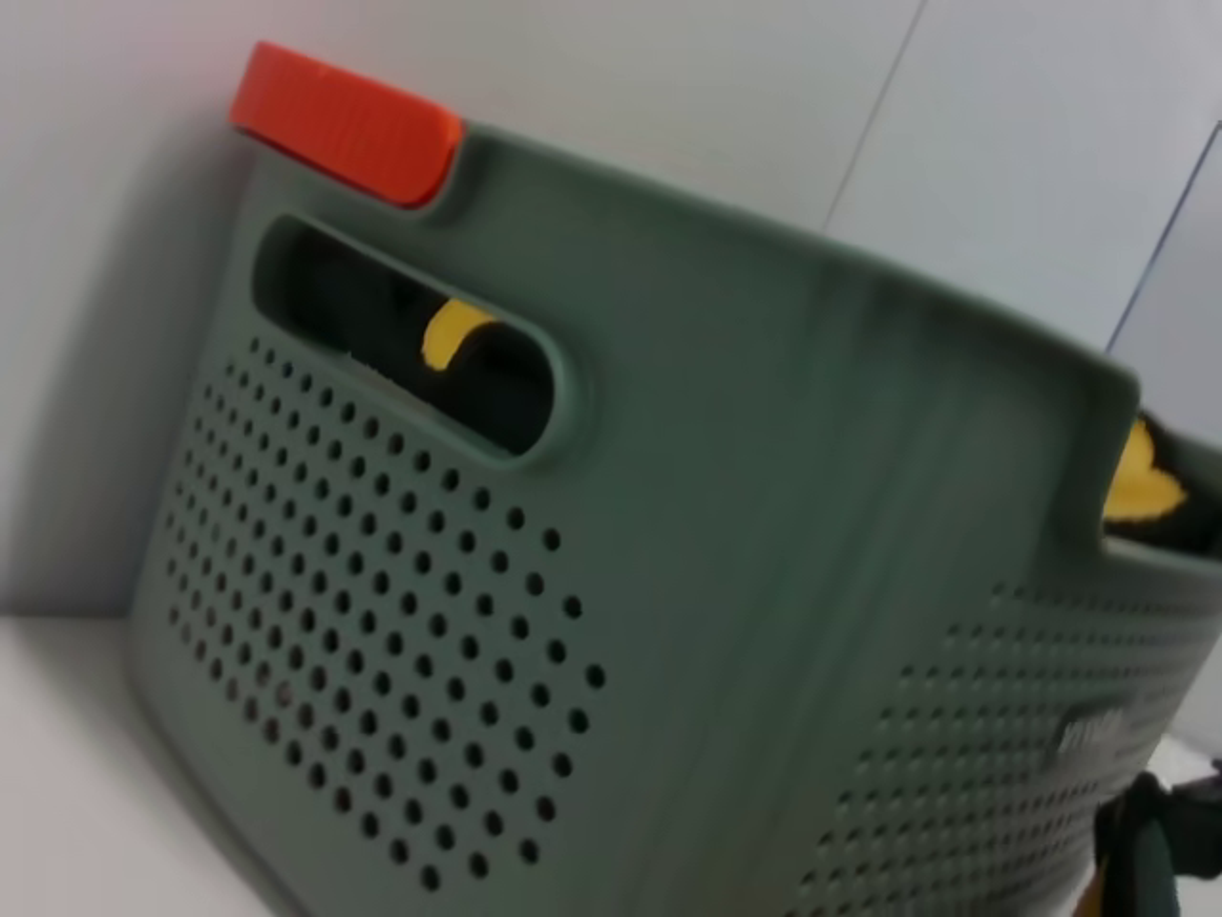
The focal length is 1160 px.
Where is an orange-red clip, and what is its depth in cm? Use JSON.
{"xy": [348, 125], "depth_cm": 28.7}
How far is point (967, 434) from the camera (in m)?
0.23
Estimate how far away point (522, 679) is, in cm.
26.0
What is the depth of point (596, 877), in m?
0.25
